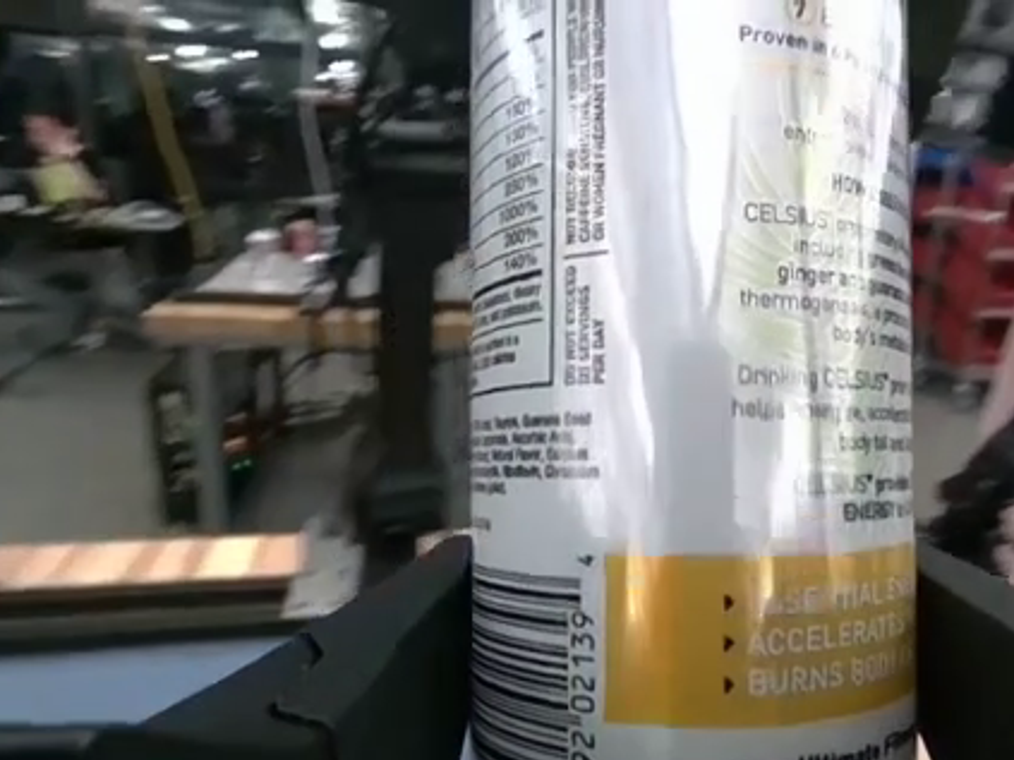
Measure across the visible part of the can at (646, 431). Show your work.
True span ≈ 5.0 cm
Edges: (471, 431), (909, 431)
Span in pixels = 909 - 471 = 438 px
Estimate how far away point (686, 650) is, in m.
0.074
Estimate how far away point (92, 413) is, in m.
3.124
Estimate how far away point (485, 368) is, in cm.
9.1
